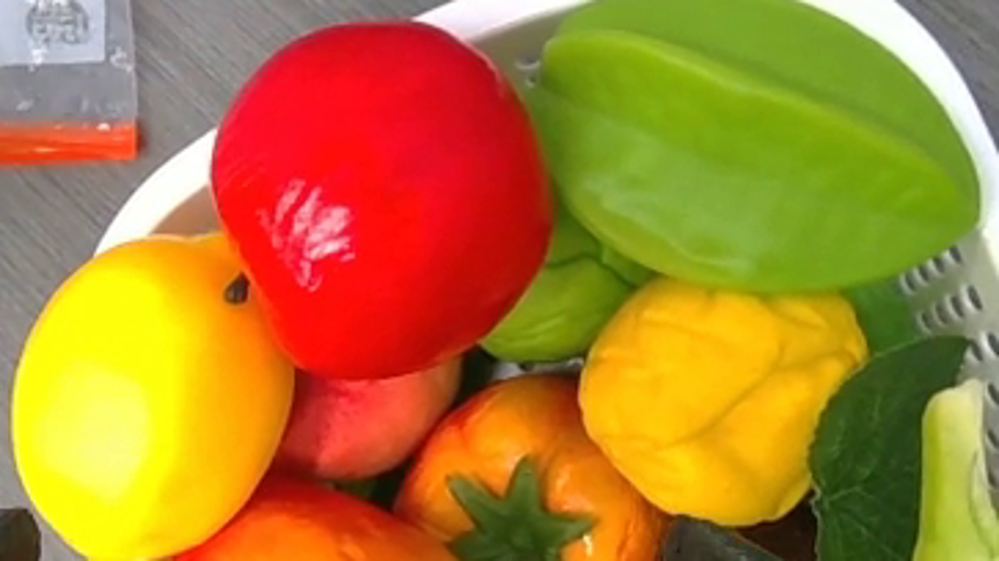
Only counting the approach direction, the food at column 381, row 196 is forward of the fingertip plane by 8.8 centimetres.
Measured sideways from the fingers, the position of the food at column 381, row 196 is 0.6 centimetres to the right.
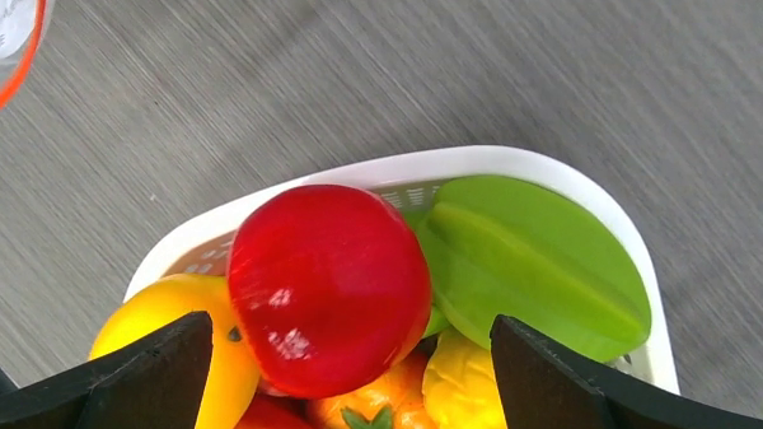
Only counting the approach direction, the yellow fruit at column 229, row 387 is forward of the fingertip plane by 0.6 centimetres.
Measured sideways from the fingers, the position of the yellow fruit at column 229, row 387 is 4.7 centimetres to the left.
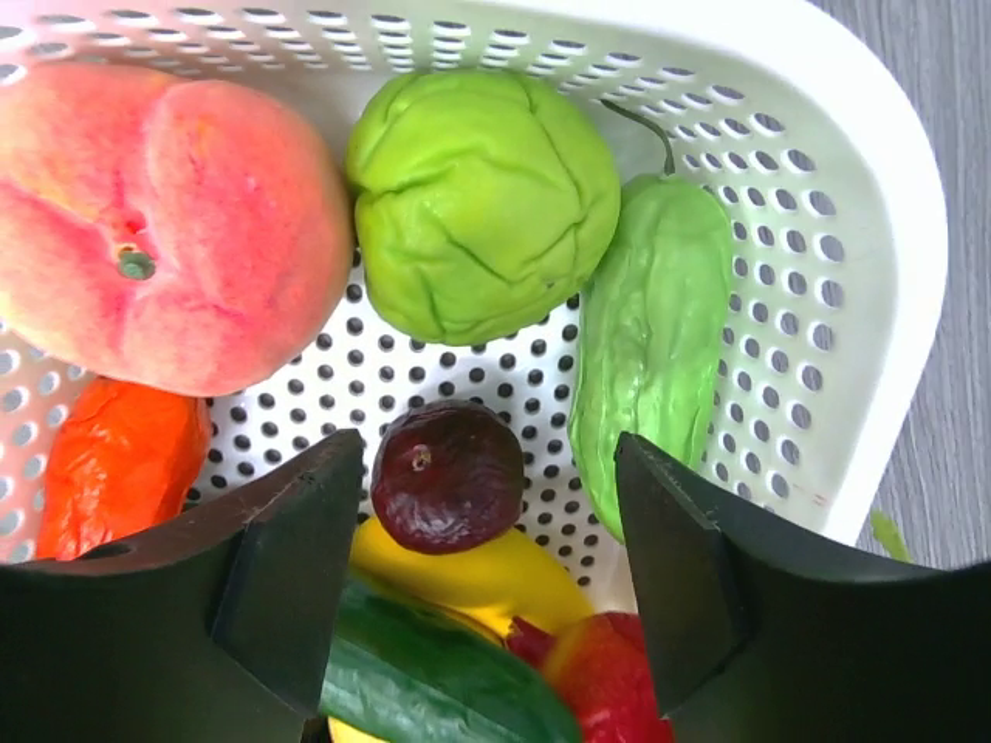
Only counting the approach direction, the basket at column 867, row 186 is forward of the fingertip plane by 2.2 centimetres.
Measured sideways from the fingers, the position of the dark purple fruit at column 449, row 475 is 1.2 centimetres to the left.
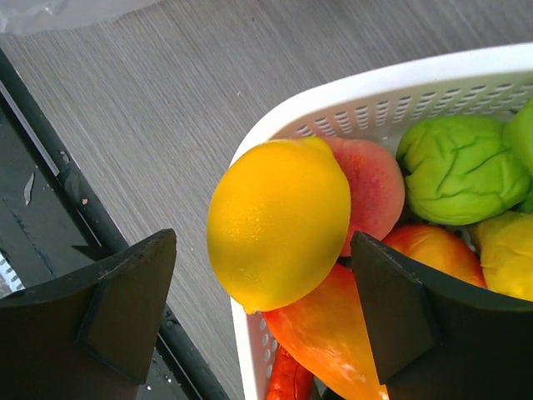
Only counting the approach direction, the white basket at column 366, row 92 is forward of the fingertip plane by 6.2 centimetres.
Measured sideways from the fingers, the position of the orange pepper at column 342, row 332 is 3.9 centimetres to the right.
